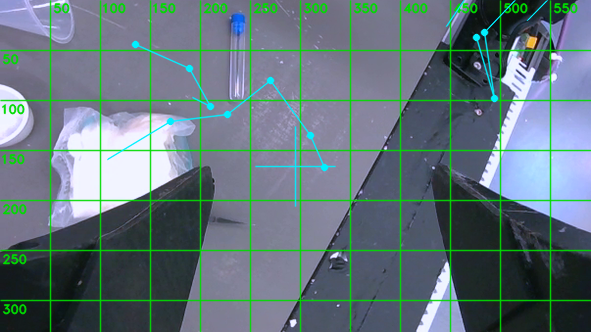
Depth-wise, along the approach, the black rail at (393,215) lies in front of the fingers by 9.8 cm.
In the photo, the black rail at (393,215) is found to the right of the gripper.
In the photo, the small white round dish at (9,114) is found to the left of the gripper.
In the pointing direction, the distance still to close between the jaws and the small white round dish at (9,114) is 9.5 cm.
